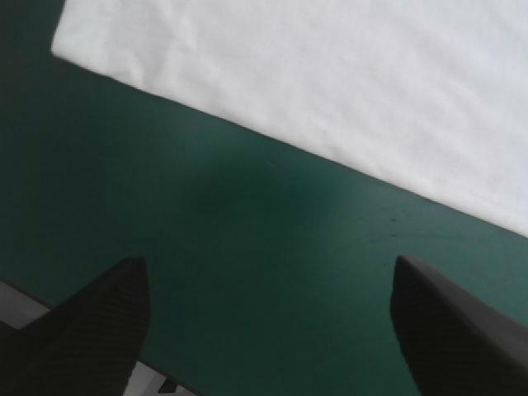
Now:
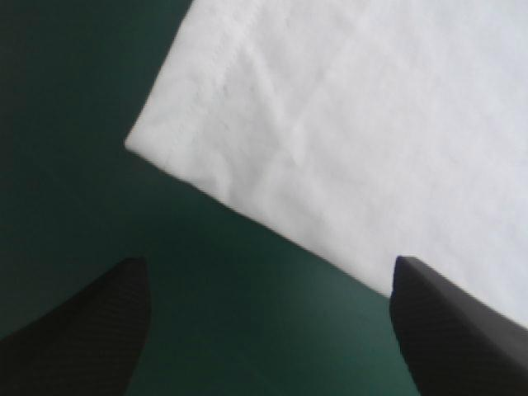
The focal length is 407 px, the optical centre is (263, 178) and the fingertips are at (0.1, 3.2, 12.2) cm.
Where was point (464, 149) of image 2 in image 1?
[321, 12]
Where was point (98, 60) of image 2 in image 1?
out of view
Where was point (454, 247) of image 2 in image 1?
[329, 94]
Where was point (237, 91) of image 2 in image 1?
[131, 0]
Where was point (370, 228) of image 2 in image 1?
[259, 89]
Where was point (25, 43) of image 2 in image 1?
out of view
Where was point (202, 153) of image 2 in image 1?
[115, 52]
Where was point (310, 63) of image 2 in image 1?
out of view
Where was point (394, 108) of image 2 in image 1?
out of view
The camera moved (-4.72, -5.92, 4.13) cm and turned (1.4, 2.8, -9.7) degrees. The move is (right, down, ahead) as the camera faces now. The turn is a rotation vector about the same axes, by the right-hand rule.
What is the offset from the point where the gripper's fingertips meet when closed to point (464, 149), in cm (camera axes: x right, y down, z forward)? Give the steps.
Match in image 1: (321, 12)
Lens distortion: small
With the camera's turn undone = (321, 12) rotated by (-1.4, -2.8, 9.7) degrees = (326, 35)
Shift in x = 326 - 464 = -138 px
Pixels from centre = 326 - 263 = 63 px
Depth = (focal length · move right - pixels from centre · move ahead) / shift = (407 · (-4.72) - 63 · 4.13) / (-138) = (-1921.04 - 260.19) / (-138) = -2181.23 / (-138) = 15.8 cm
Right of the camera = (x - centre x) · depth / focal length = (464 - 263) · 15.8 / 407 = 7.8 cm
Down from the camera = (y - centre y) · depth / focal length = (149 - 178) · 15.8 / 407 = -1.1 cm
Offset = (right, down, depth) - fingertips = (7.8, -1.1, 15.8) - (0.1, 3.2, 12.2) = (7.7, -4.3, 3.6) cm
Between the fingers? no
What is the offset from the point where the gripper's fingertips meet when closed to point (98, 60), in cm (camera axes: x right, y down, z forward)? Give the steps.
Match in image 1: out of view, so can't triangulate
Depth ≈ 15.0 cm
Right of the camera = (x - centre x) · depth / focal length = (98 - 263) · 15.0 / 407 = -6.1 cm
Down from the camera = (y - centre y) · depth / focal length = (60 - 178) · 15.0 / 407 = -4.3 cm
Offset = (right, down, depth) - fingertips = (-6.1, -4.3, 15.0) - (0.1, 3.2, 12.2) = (-6.2, -7.5, 2.8) cm
Between the fingers? no
